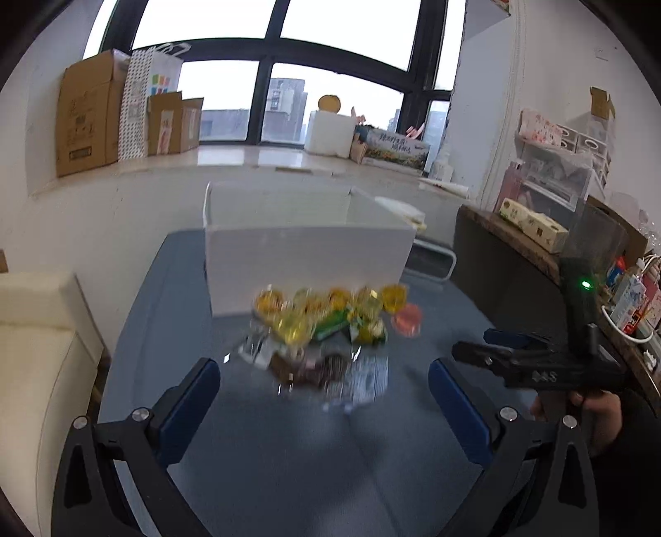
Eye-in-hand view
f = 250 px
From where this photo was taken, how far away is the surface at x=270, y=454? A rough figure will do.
18cm
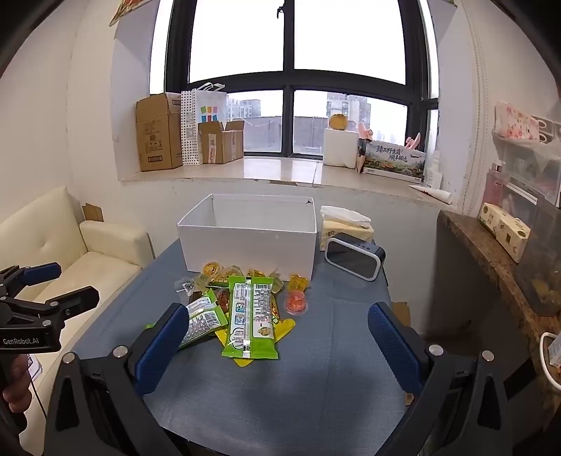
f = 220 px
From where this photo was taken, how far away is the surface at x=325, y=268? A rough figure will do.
50cm
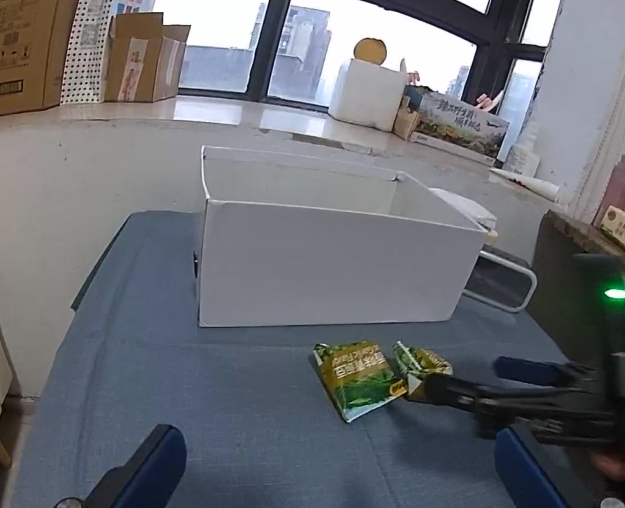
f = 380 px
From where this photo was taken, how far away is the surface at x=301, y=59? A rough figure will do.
107cm
